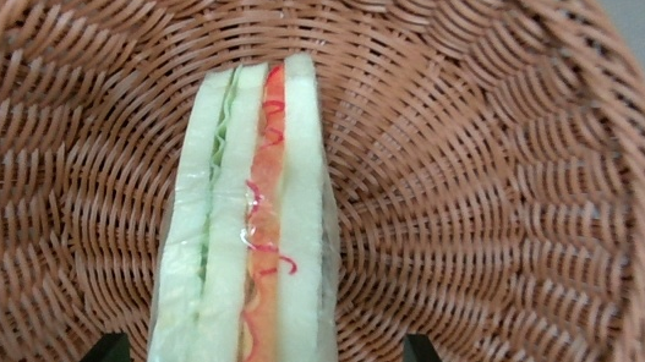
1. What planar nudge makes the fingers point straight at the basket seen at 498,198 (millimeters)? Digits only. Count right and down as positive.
(99, -40)
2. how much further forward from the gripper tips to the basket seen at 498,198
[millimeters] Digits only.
56
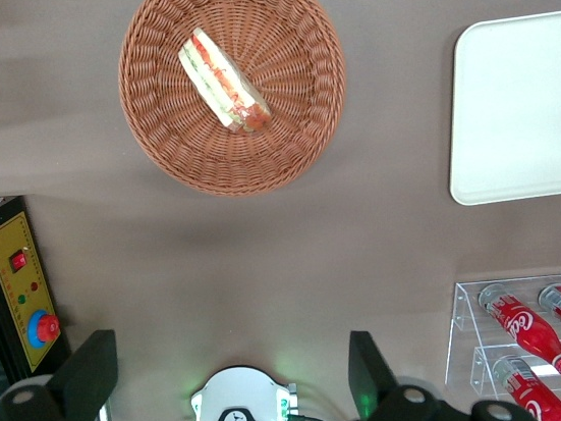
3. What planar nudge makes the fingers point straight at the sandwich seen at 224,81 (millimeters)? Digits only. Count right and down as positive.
(-34, -151)
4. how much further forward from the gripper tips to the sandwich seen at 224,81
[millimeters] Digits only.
328
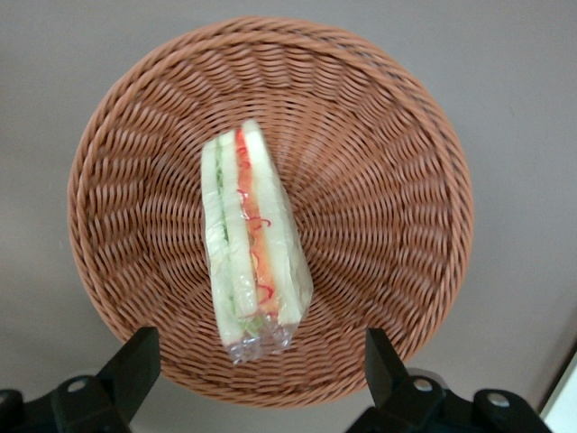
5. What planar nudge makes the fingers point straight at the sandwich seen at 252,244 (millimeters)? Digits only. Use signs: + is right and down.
(-10, -31)
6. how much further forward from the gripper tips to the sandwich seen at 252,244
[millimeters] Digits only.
47
